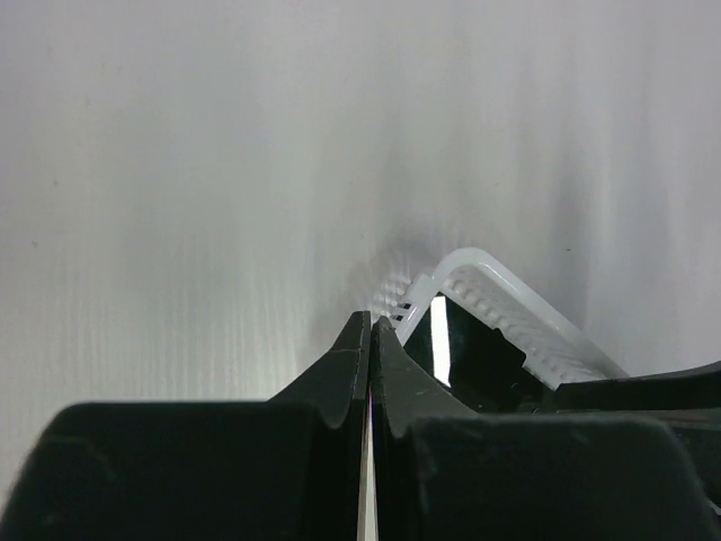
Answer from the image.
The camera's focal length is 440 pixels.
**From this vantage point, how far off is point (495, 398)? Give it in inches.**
Around 10.3 in.

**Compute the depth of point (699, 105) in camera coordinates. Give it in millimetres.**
The depth is 324 mm.

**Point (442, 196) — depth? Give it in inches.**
Estimated at 9.9 in.

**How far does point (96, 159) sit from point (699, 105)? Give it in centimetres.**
Just about 39.7 cm.

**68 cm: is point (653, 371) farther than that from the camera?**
No

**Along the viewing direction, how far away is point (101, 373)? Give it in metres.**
The camera is 0.195 m from point (101, 373).

